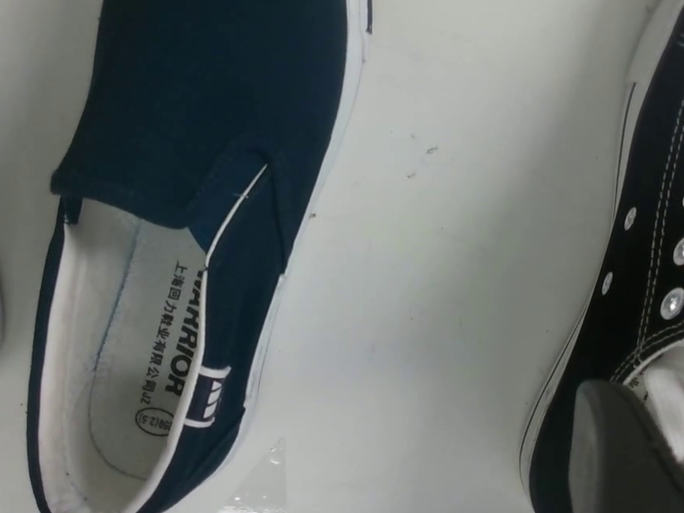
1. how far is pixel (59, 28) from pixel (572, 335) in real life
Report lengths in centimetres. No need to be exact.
about 24 centimetres
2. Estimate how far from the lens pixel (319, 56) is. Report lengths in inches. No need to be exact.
about 10 inches
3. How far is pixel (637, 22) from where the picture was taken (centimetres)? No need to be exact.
about 29 centimetres
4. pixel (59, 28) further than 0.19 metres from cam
yes
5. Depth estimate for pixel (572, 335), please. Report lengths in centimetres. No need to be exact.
about 29 centimetres
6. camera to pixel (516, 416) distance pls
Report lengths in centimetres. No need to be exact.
about 31 centimetres
